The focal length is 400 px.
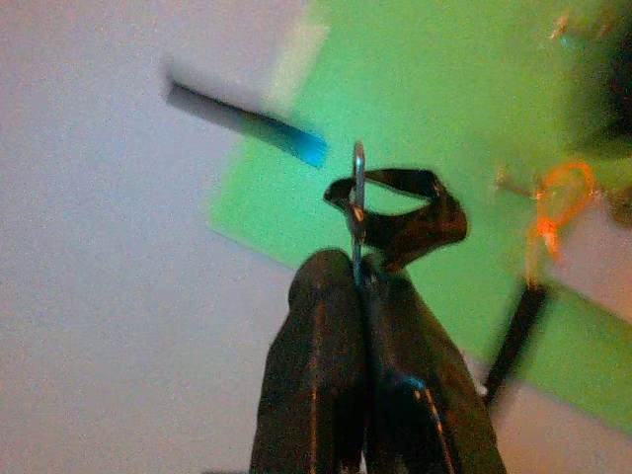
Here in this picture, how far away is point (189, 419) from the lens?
11.06 inches

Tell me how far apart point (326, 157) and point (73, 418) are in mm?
265

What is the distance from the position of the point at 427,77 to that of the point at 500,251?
0.399ft

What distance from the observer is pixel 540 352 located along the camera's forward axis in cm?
23.9

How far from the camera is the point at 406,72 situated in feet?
0.87

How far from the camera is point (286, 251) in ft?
0.90

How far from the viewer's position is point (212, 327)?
0.924 feet

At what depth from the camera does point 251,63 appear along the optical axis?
28.4 centimetres

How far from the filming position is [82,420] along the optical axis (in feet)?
0.97

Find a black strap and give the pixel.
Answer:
[401,212]

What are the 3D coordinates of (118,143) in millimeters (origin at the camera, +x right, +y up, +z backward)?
(-148, 72, -299)

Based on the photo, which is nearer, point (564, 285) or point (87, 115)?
point (564, 285)

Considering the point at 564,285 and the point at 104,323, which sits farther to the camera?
the point at 104,323

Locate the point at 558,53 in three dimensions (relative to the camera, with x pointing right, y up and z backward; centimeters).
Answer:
(14.8, 11.5, -24.5)

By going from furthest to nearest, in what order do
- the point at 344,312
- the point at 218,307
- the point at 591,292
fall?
the point at 218,307
the point at 591,292
the point at 344,312

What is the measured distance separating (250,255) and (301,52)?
14.6cm

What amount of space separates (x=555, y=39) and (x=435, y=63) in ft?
0.23

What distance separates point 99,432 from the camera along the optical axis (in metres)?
0.29
